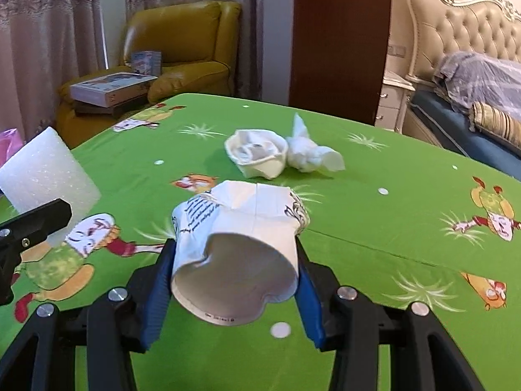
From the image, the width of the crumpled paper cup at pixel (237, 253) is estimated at 4.7 centimeters.
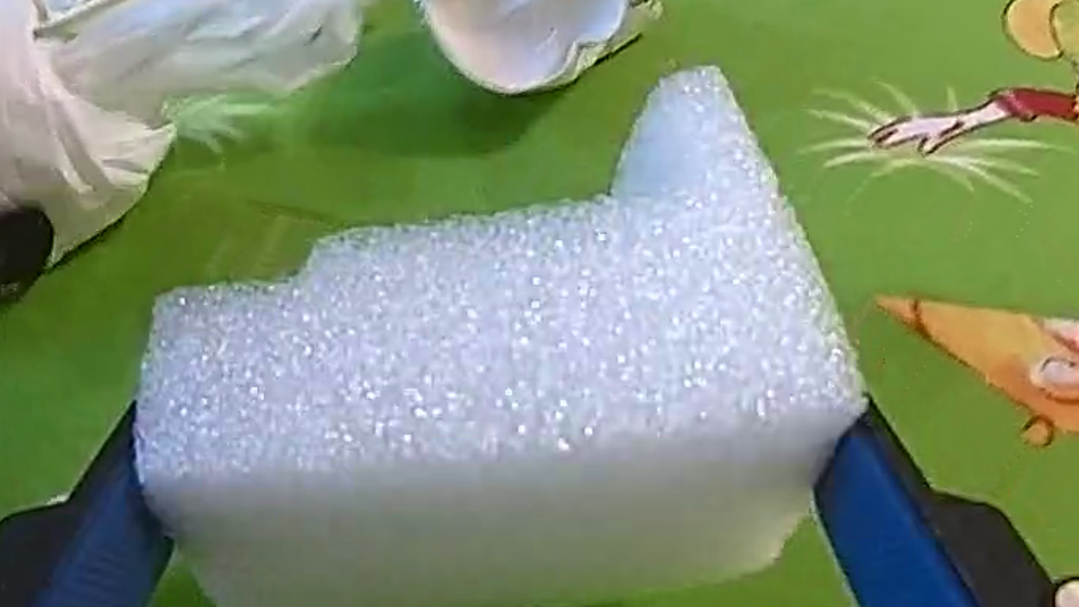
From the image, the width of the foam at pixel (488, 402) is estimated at 5.3 centimeters.
